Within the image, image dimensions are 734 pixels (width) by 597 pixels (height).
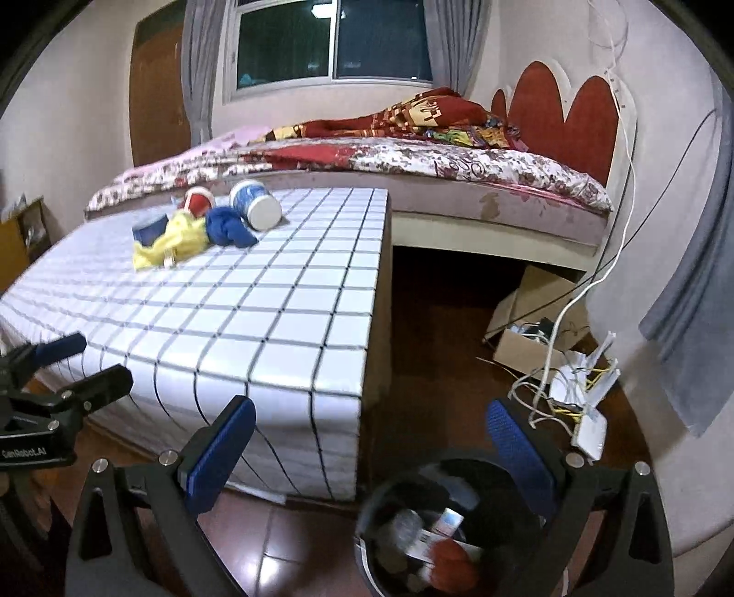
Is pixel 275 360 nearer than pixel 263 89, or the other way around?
pixel 275 360

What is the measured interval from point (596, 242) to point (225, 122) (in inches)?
97.92

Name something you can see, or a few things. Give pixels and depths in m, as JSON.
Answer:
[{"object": "bed", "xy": [414, 155], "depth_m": 0.608}, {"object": "black trash bin", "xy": [440, 529], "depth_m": 0.385}, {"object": "cardboard box", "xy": [532, 329], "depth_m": 0.814}, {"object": "cup", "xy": [255, 201], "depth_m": 0.352}, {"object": "yellow cloth", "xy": [173, 244], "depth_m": 0.301}]

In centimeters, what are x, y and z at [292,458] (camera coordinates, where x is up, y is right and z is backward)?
(-12.9, -7.0, -22.8)

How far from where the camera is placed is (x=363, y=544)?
232mm

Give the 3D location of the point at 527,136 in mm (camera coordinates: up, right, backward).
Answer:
(902, 787, -1030)

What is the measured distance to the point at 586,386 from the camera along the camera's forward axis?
26.08 inches

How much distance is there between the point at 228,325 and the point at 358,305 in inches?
4.40

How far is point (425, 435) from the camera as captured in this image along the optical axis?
598 millimetres

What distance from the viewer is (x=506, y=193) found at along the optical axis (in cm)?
61.2

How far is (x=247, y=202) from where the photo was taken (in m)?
0.358

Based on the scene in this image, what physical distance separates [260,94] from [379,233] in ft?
7.027

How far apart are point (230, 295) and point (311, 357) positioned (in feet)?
0.410

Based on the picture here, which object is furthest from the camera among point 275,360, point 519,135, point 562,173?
point 519,135

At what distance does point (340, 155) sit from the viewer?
0.610 meters

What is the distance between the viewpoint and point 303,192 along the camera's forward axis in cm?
56.5

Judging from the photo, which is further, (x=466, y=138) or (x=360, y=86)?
(x=360, y=86)

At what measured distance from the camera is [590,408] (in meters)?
0.561
